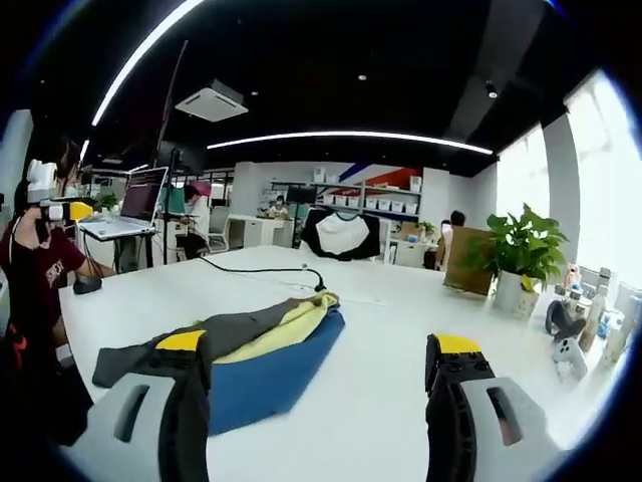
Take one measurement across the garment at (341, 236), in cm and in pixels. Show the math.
Real span ≈ 46.2 cm
Edge pixels: (302, 231), (379, 241)
Apparent span = √((379 − 302)² + (241 − 231)²) = 78 px
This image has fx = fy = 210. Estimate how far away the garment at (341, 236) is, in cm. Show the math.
Distance from the camera = focal length × real span ÷ apparent span = 210 × 46.2 ÷ 78 = 124.4 cm
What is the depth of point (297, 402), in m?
0.202
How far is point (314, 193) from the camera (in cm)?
405.5
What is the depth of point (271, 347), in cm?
29.9
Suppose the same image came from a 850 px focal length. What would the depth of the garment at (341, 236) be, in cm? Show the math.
Distance from the camera = focal length × real span ÷ apparent span = 850 × 46.2 ÷ 78 = 503.5 cm
